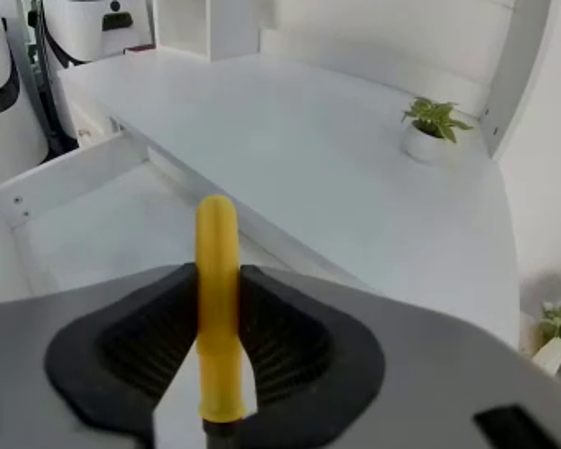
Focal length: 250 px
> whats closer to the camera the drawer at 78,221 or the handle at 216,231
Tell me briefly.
The handle is the nearer one.
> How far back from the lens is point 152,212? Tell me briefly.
Approximately 366 mm.
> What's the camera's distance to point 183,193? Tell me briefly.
That's 405 mm.
